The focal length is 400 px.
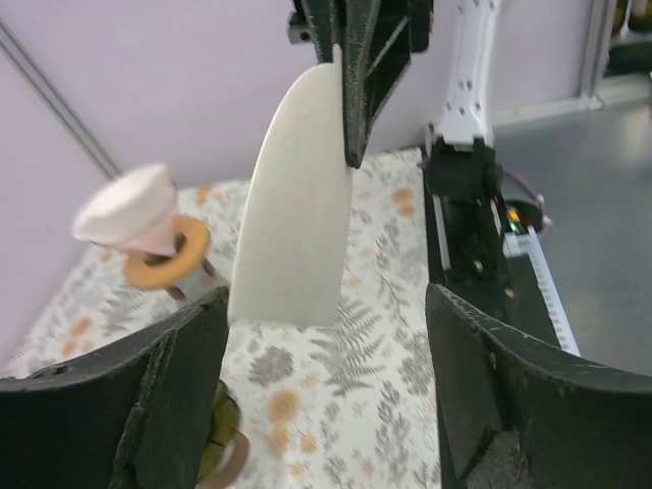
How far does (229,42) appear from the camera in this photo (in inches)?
28.56

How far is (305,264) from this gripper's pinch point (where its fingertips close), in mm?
15

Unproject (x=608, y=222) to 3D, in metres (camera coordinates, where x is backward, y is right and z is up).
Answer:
(-0.524, 0.367, 0.031)

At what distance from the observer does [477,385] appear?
97 mm

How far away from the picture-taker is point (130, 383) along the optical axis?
0.245 ft

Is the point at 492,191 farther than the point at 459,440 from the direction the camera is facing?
Yes

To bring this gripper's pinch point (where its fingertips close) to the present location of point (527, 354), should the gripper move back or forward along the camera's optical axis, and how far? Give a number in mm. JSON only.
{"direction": "back", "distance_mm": 65}

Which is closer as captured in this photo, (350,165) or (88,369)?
(88,369)

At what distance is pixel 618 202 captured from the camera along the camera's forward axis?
1.777 ft

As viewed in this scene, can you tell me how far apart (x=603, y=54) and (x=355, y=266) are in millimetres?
568

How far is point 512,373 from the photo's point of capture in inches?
3.08

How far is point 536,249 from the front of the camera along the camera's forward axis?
20.81 inches

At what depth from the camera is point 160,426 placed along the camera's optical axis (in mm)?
88

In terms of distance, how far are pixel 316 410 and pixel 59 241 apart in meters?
0.670

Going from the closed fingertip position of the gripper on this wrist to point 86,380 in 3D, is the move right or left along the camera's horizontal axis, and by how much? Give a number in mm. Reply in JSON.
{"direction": "left", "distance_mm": 39}

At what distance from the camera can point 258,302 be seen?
131 mm

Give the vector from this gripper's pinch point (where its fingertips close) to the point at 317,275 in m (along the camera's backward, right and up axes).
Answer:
(-0.009, -0.004, 0.008)

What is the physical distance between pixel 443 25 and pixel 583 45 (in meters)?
0.243

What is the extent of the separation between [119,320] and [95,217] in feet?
1.007

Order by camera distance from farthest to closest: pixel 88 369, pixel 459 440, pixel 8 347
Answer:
pixel 8 347, pixel 459 440, pixel 88 369

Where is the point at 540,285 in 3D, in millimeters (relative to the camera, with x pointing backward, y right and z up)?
(-489, 257, -49)

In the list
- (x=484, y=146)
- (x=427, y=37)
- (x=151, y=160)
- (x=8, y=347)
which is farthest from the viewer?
(x=151, y=160)

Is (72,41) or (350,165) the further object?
(72,41)

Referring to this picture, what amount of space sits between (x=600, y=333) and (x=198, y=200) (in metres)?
0.748

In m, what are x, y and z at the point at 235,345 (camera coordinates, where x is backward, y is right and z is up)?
(-0.560, -0.135, -0.141)

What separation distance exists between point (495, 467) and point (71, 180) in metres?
0.987

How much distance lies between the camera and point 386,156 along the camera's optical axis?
77.6 centimetres
